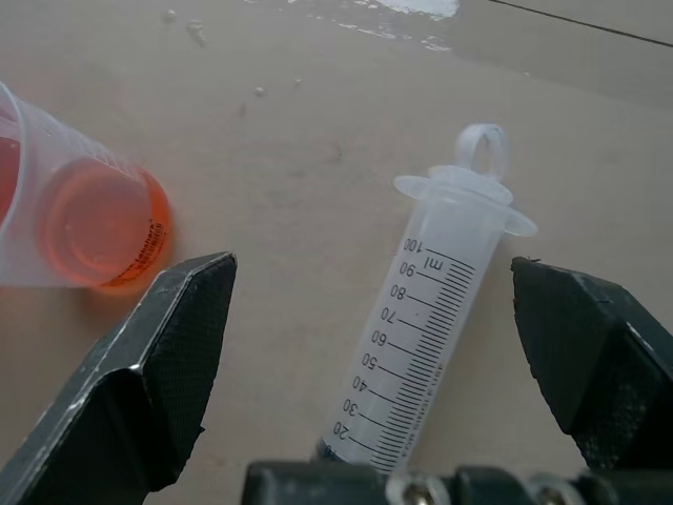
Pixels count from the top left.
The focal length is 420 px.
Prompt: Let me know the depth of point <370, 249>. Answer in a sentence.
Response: Looking through the camera, point <370, 249> is about 7.6 inches away.

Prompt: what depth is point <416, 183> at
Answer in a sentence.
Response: From the lens, point <416, 183> is about 7.0 inches away.

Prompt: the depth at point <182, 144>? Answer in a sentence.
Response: In this image, the depth of point <182, 144> is roughly 8.5 inches.

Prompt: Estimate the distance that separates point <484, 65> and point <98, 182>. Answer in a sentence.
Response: The real-world distance between point <484, 65> and point <98, 182> is approximately 7.2 inches.

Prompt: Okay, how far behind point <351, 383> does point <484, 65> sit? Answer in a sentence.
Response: From the camera, point <484, 65> is more distant than point <351, 383> by 1.2 inches.

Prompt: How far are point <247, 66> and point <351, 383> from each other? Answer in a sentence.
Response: The segment joining point <247, 66> and point <351, 383> has a length of 6.5 inches.

